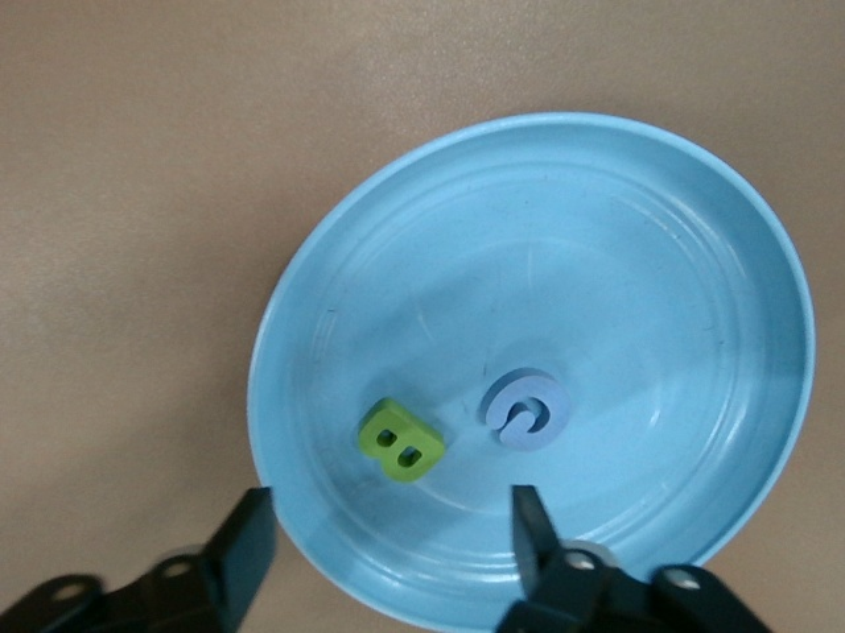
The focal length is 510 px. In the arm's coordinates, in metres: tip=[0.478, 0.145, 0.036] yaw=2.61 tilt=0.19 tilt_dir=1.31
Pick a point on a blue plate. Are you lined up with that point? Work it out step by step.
Blue plate: pixel (659, 238)
Going straight down, the gripper lands at: (391, 455)
Offset right in the image ≈ 0.097 m
Offset up in the image ≈ 0.078 m
Image right, in the arm's axes = (cos(yaw), sin(yaw)) = (cos(2.61), sin(2.61)) = (-0.862, 0.507)
Image up, in the arm's axes = (-sin(yaw), cos(yaw)) = (-0.507, -0.862)
Move = offset right × image right + offset up × image up = 0.097 × (-0.862, 0.507) + 0.078 × (-0.507, -0.862) = (-0.123, -0.018) m
New position = tip + move = (0.478, 0.145) + (-0.123, -0.018) = (0.355, 0.127) m
Distance to move = √((-0.123)² + (-0.018)²) = 0.124 m
Lined up (within 0.02 m)? 0.124 ≥ 0.02, so no
